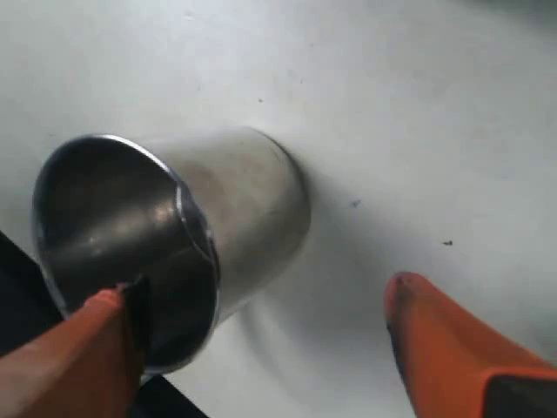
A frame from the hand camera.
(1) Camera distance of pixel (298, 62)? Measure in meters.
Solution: Depth: 0.186 meters.
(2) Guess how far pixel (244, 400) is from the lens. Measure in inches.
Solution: That's 9.6 inches.
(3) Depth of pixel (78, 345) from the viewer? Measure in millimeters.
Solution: 79 millimeters or so.
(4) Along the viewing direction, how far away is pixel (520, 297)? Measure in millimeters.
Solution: The camera is 164 millimeters from pixel (520, 297).
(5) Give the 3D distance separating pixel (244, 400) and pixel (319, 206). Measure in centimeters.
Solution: My estimate is 12.7 centimeters.
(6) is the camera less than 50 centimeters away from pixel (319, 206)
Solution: Yep
